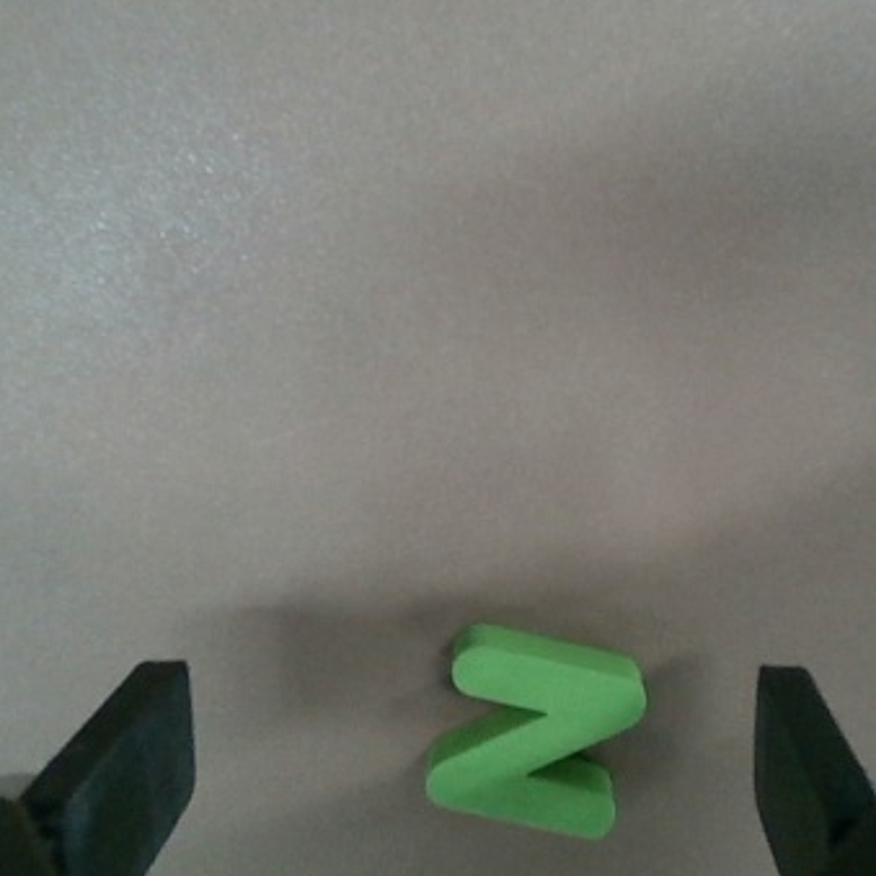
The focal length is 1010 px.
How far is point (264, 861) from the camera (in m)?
0.17
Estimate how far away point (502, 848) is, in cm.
17.5
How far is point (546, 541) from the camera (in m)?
0.17
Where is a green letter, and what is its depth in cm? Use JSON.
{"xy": [538, 732], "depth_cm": 16.2}
